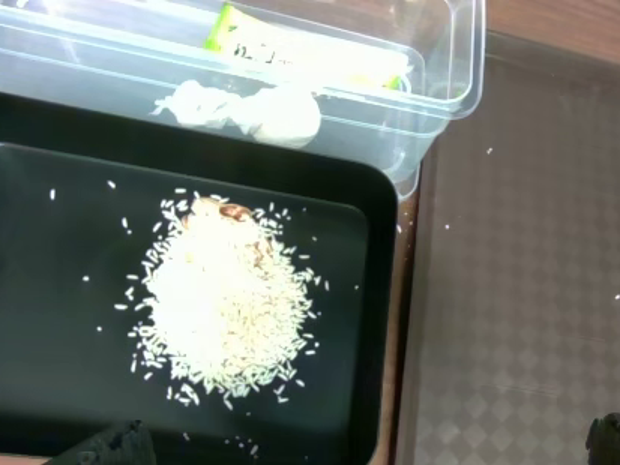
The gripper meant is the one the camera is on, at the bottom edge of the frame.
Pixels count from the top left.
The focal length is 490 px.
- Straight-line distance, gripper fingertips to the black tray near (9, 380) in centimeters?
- ~25.6 cm
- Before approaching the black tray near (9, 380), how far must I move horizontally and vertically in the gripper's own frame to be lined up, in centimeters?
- 19.4 cm to the left; 9.6 cm down
